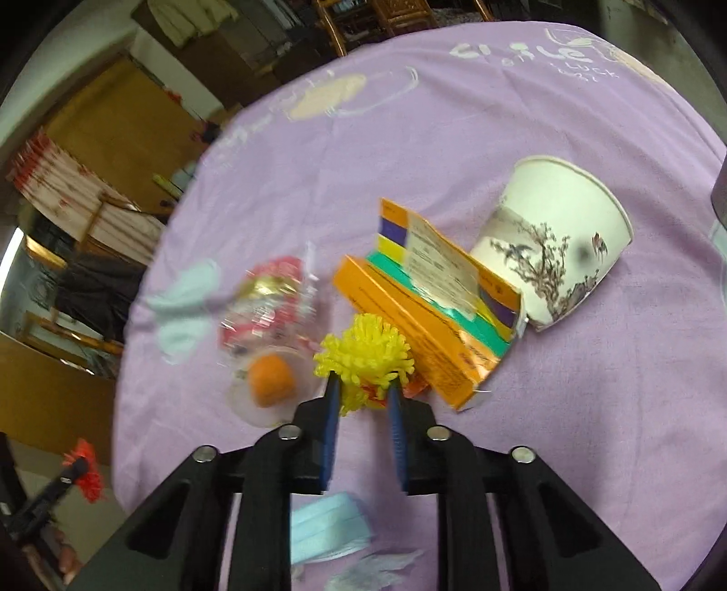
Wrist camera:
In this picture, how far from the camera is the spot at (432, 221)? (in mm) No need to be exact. 182
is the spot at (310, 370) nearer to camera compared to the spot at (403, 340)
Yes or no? no
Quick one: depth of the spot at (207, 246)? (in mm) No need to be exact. 318
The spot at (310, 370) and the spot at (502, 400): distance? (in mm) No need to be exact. 113
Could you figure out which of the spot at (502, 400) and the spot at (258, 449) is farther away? spot at (502, 400)
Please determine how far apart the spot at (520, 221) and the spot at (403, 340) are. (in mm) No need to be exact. 81
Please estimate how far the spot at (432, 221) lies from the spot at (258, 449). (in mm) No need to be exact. 170
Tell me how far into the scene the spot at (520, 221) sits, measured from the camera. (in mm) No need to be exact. 116
